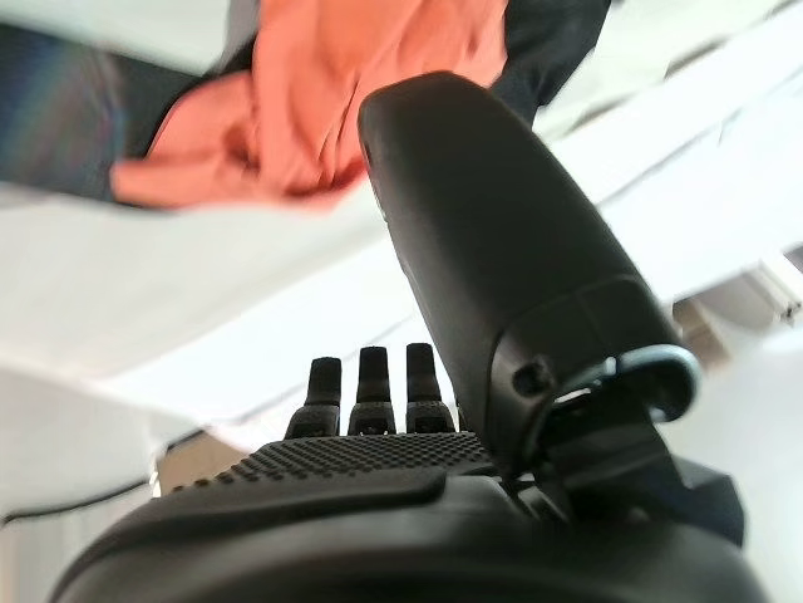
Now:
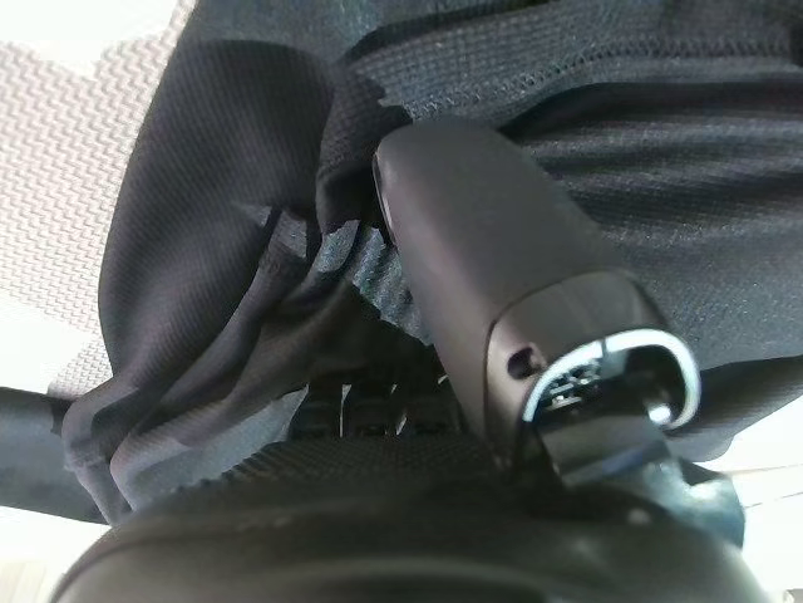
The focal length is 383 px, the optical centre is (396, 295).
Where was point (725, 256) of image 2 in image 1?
out of view
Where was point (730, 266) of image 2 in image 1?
out of view
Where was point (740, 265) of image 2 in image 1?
out of view
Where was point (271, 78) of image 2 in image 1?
out of view
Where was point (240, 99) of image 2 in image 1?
out of view
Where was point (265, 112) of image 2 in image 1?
out of view
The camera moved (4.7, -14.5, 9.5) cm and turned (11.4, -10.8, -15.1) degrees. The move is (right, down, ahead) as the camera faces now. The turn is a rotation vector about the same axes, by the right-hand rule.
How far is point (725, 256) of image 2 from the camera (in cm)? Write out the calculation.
In image 1: out of view, so can't triangulate
Depth ~ 11.6 cm
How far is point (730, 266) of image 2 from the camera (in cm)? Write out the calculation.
In image 1: out of view, so can't triangulate
Depth ~ 11.7 cm
